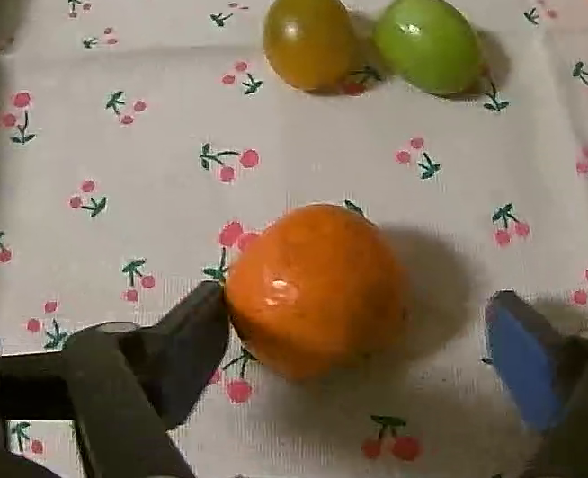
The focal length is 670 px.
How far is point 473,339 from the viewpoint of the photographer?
16.7 centimetres

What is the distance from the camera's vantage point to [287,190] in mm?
190

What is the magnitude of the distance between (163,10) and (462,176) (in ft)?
0.391

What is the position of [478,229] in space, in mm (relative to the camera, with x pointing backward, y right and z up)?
(-180, 51, 2)

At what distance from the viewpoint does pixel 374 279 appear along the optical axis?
142mm

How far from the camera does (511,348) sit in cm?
12.2

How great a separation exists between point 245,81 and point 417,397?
111 mm

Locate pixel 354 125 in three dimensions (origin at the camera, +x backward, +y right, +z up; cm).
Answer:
(-19.8, 1.8, 3.4)

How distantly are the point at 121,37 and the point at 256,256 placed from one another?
0.116 metres

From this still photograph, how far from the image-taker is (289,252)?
0.463ft

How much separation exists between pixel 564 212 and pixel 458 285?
1.55 inches

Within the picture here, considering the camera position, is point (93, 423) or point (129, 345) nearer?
point (93, 423)

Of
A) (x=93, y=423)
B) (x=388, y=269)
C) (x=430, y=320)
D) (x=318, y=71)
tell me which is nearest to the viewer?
(x=93, y=423)

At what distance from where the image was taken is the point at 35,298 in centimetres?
17.8

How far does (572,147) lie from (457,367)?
7.8 cm

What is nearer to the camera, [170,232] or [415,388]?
[415,388]

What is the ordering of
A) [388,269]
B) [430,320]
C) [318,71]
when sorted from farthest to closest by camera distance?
[318,71] > [430,320] > [388,269]

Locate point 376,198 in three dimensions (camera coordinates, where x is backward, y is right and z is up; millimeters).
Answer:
(-187, 23, 11)

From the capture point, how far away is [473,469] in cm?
15.1

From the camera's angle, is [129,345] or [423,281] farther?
[423,281]

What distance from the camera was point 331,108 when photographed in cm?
20.2

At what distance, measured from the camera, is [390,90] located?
0.203 meters

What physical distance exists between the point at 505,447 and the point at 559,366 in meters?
0.062
